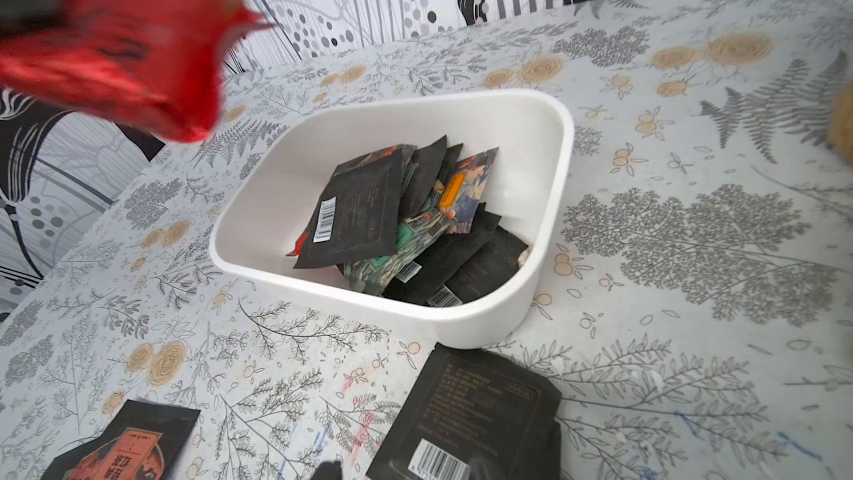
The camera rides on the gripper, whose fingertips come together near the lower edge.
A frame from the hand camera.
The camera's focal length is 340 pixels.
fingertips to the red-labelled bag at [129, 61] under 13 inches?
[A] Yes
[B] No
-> [A] Yes
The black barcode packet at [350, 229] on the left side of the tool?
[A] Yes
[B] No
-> [A] Yes
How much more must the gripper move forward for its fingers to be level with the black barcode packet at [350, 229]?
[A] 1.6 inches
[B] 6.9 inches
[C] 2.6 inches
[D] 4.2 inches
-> [B] 6.9 inches
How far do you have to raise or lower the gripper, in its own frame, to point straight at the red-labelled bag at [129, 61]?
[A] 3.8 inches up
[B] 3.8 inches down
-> [A] 3.8 inches up
